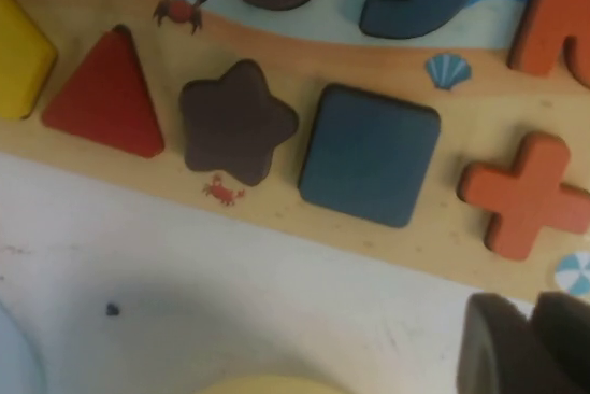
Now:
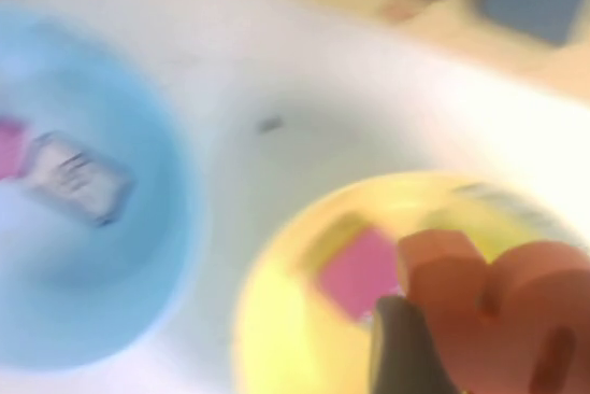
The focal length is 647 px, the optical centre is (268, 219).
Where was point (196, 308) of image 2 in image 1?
out of view
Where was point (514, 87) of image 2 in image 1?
[361, 262]
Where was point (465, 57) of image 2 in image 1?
[302, 235]
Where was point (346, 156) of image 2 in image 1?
[198, 338]
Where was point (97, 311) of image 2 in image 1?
out of view
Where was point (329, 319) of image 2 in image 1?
out of view
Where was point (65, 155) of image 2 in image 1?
out of view
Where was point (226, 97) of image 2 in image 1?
[63, 285]
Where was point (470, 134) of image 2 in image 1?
[322, 310]
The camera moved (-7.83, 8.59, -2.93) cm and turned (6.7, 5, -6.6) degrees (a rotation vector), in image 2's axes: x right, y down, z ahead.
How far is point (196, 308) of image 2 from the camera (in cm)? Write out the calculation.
Match in image 1: out of view, so can't triangulate
Depth ≈ 26.0 cm
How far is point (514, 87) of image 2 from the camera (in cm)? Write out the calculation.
Match in image 1: (361, 262)
Lens distortion: small
Without the rotation = (361, 262) rotated by (-6.7, -5, 6.6) degrees = (295, 345)
Parallax in y = 345 - 87 = 258 px
Pixels from centre = 345 - 219 = 126 px
Depth = (focal length · move down - pixels from centre · move ahead) / parallax = (647 · 8.59 - 126 · (-2.93)) / 258 = (5557.73 - (-369.18)) / 258 = 5926.91 / 258 = 23.0 cm
